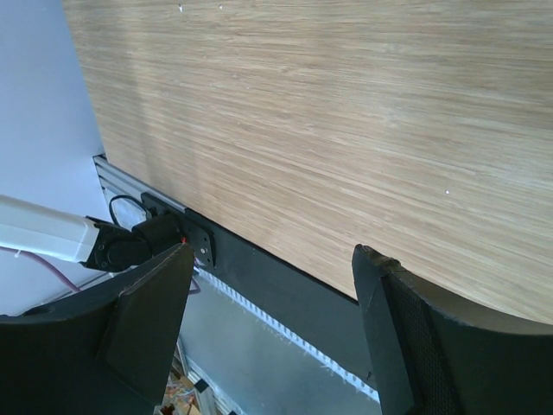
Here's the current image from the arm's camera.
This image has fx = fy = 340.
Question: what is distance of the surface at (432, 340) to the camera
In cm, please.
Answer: 7.4

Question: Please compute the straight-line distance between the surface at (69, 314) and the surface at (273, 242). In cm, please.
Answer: 34.7

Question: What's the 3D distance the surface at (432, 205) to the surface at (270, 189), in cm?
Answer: 17.4

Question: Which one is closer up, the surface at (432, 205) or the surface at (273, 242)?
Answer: surface at (432, 205)

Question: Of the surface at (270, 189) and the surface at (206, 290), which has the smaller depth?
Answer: surface at (270, 189)

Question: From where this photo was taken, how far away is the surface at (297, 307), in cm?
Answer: 42.2

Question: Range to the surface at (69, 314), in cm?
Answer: 6.5

